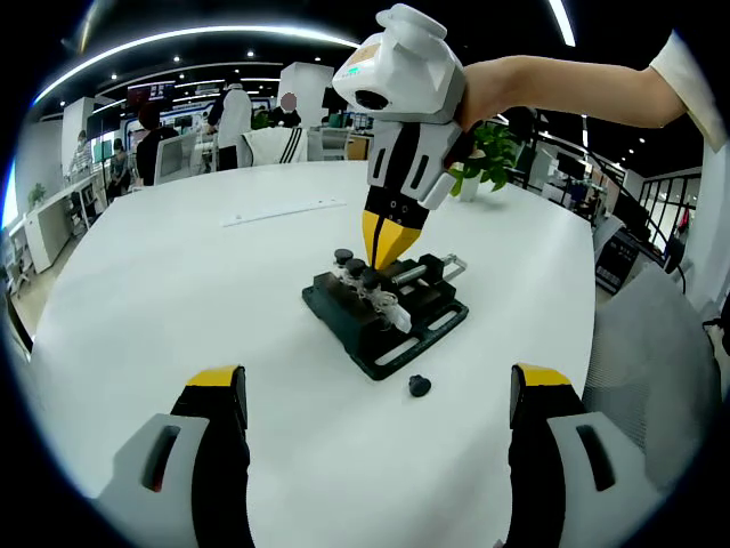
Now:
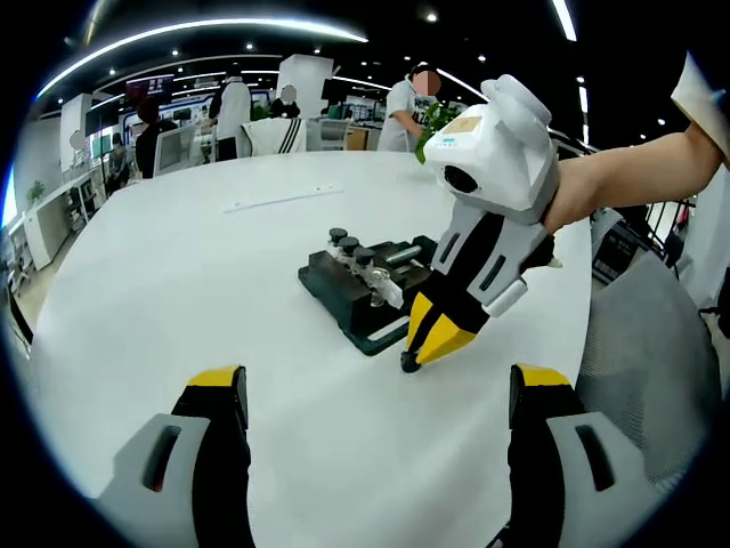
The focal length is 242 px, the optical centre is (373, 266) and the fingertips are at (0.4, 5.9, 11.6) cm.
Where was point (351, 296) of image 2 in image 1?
[358, 320]
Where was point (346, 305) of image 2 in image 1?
[353, 329]
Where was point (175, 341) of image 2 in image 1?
[176, 359]
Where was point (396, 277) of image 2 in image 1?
[404, 301]
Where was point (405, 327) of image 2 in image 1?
[413, 350]
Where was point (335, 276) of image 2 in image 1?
[341, 299]
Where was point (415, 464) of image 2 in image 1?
[416, 472]
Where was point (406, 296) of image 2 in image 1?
[414, 318]
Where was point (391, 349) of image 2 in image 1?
[399, 374]
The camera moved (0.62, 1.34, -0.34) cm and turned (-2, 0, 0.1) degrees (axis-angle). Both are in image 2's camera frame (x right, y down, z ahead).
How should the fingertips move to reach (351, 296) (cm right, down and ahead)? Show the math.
Same point in image 1: (358, 320)
Lens distortion: too large to triangulate
Depth by eye ≈ 20.5 cm
Right of the camera = (x - centre x) · depth / focal length = (351 - 373) · 20.5 / 242 = -1.9 cm
Down from the camera = (y - centre y) · depth / focal length = (296 - 266) · 20.5 / 242 = 2.5 cm
From the fingertips = (right, down, depth) - fingertips = (-1.9, 2.5, 20.5) - (0.4, 5.9, 11.6) = (-2.3, -3.4, 8.9) cm
Is that point where the fingertips would close? no
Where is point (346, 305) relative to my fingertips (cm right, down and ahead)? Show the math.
Same point in image 1: (353, 329)
Lens distortion: too large to triangulate
Depth by eye ≈ 20.8 cm
Right of the camera = (x - centre x) · depth / focal length = (346 - 373) · 20.8 / 242 = -2.3 cm
Down from the camera = (y - centre y) · depth / focal length = (305 - 266) · 20.8 / 242 = 3.4 cm
From the fingertips = (right, down, depth) - fingertips = (-2.3, 3.4, 20.8) - (0.4, 5.9, 11.6) = (-2.7, -2.5, 9.2) cm
Is that point where the fingertips would close? no
